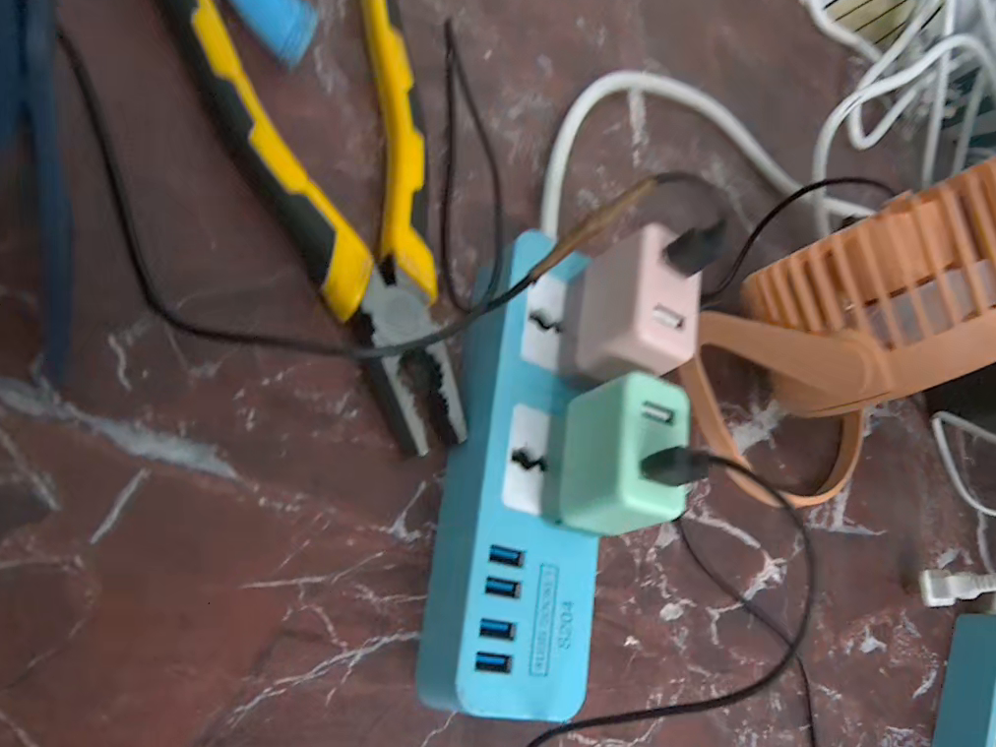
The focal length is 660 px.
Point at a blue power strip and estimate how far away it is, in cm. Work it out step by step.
Location: (512, 567)
Edges: (497, 717), (538, 281)
Apparent size = √((538 − 497)² + (717 − 281)²) = 438 px
True size ≈ 14.0 cm
Distance from the camera = focal length × true size / apparent size = 660 × 14.0 / 438 = 21.1 cm
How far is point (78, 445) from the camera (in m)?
0.18
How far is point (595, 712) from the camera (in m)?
0.26
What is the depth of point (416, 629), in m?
0.22
